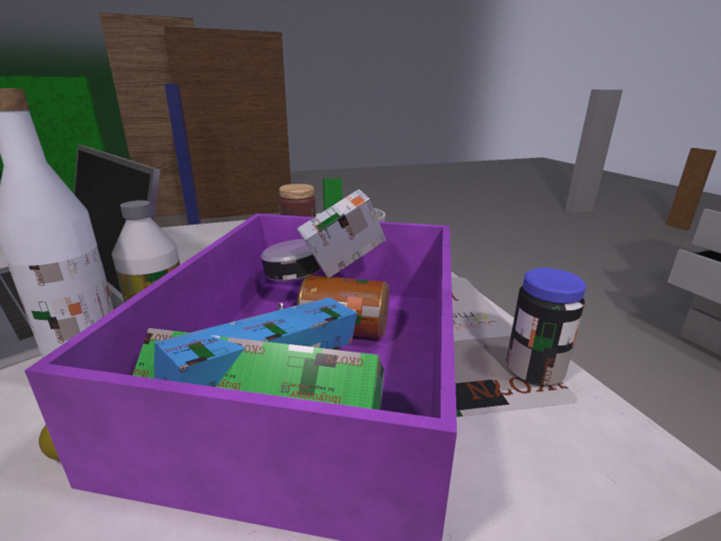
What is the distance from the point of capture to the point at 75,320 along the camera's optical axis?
419 mm

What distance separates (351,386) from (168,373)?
14.6 centimetres

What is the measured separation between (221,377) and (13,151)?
274mm

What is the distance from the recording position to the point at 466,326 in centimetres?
57.5

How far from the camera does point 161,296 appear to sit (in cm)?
42.1

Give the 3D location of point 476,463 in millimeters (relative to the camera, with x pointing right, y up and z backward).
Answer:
(103, -172, -368)

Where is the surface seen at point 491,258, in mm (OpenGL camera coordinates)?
(790, 73, -2483)

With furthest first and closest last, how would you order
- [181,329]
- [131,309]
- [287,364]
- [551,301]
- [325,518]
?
[181,329], [551,301], [131,309], [287,364], [325,518]

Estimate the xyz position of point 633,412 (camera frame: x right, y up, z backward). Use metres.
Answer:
(0.282, -0.147, -0.427)

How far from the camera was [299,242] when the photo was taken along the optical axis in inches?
23.32

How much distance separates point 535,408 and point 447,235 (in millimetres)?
241

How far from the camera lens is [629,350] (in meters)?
1.625

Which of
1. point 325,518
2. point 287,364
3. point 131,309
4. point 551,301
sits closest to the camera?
point 325,518

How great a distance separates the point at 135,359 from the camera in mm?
390

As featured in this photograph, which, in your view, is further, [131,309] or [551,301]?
[551,301]

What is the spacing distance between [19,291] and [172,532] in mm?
278

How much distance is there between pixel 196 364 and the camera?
12.66 inches

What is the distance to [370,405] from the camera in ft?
1.061

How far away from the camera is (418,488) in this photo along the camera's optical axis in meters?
0.267

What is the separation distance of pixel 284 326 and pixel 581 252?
2.624 m

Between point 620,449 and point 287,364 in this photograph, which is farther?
point 620,449

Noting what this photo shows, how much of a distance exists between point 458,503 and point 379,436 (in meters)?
0.132

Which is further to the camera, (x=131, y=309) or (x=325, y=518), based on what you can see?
(x=131, y=309)
